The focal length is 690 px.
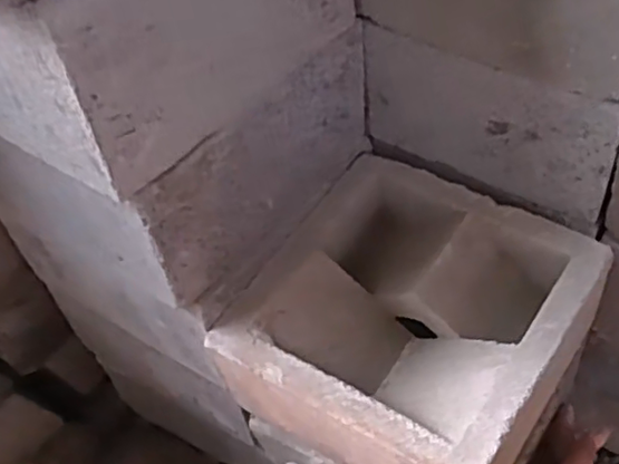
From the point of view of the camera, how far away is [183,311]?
0.455m

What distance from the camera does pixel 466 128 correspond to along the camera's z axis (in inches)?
18.95

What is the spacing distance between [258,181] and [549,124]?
18.7cm

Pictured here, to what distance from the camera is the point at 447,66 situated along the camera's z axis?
1.490 ft

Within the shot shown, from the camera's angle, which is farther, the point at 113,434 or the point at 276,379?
the point at 113,434

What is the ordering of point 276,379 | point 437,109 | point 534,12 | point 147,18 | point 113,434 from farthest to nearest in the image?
point 113,434
point 437,109
point 276,379
point 534,12
point 147,18

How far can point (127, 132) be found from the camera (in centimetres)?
35.5

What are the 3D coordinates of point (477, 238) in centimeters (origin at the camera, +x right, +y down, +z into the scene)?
(11.8, 0.4, 47.9)

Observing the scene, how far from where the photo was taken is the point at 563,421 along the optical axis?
0.540 metres

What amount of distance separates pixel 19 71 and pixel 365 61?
23.3 centimetres

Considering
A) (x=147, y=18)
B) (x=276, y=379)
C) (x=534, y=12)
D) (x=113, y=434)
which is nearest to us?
(x=147, y=18)

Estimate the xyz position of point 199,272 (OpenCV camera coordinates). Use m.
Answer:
(-0.066, 0.027, 0.445)

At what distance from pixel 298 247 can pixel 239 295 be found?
0.169ft

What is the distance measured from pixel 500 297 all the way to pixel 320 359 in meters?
0.136

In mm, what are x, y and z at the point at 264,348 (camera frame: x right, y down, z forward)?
(-27, 75, 445)

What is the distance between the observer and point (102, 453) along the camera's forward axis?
0.746m

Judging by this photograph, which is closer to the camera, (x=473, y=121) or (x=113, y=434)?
(x=473, y=121)

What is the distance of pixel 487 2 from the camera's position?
15.64 inches

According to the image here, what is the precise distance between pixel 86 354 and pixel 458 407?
1.364 ft

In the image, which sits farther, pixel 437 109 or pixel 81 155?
pixel 437 109

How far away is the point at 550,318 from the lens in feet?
1.374

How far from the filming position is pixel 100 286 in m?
0.519

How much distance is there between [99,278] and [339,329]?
170 millimetres
